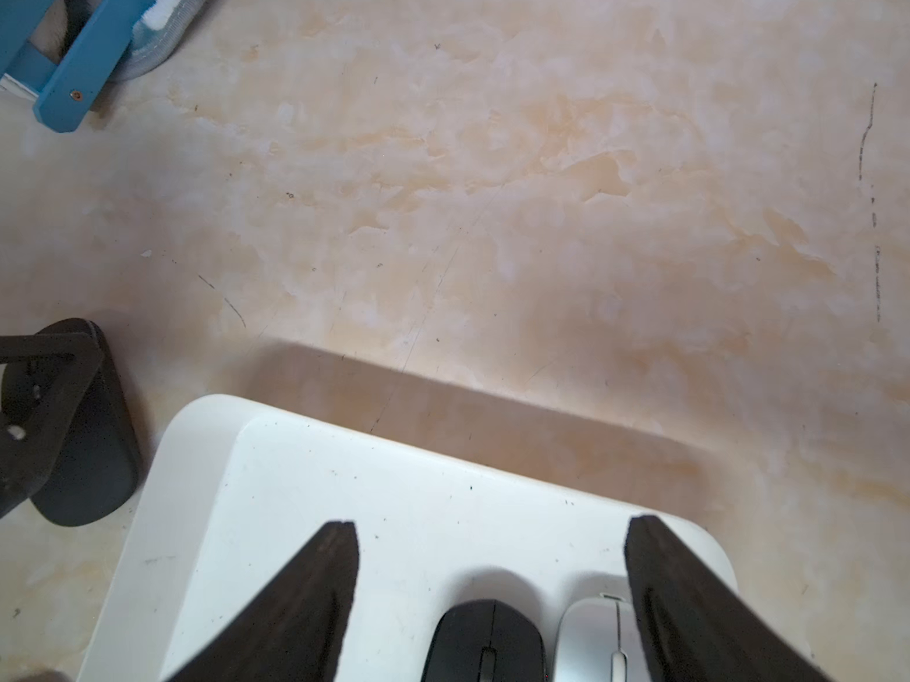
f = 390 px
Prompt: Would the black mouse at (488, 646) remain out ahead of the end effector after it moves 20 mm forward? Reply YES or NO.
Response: YES

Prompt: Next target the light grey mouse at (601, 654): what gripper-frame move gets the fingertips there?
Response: Should be 52 mm right, 114 mm down and 35 mm forward.

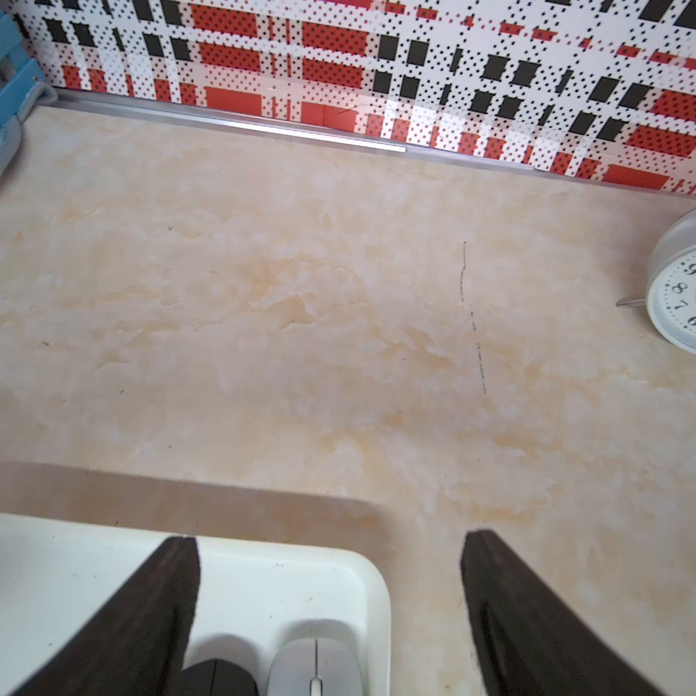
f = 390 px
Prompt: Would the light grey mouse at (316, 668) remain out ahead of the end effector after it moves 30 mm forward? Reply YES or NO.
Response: YES

